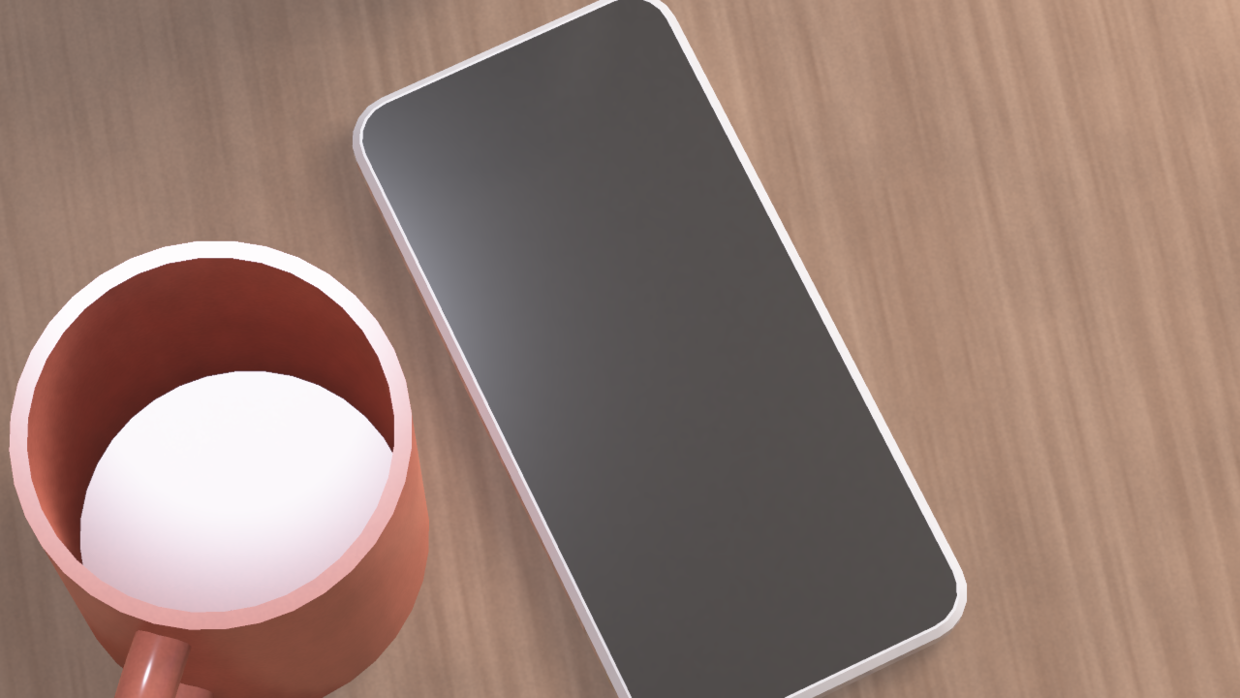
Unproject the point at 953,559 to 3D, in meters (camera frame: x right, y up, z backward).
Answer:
(0.063, -0.040, -0.721)

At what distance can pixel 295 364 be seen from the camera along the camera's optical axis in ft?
2.37

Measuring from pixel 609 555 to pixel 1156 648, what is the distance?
0.10m

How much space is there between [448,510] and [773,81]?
0.11m

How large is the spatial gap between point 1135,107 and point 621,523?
133mm

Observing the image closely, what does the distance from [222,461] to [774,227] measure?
11.5 centimetres

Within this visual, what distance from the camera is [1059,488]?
73.2 centimetres

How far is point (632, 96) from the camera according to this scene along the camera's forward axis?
29.33 inches

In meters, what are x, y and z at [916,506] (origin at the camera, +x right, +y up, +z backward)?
(0.056, -0.030, -0.723)

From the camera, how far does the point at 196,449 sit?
72.9 centimetres

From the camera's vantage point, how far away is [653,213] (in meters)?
0.74

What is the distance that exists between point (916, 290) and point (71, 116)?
169mm

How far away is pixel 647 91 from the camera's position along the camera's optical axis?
0.74 meters

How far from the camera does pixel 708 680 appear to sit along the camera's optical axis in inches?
28.07

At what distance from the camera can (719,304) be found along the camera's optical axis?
2.406 feet

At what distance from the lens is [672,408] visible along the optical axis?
72.8cm

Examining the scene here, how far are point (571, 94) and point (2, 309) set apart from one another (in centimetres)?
11.7

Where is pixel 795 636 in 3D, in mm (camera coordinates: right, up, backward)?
(33, -54, -715)
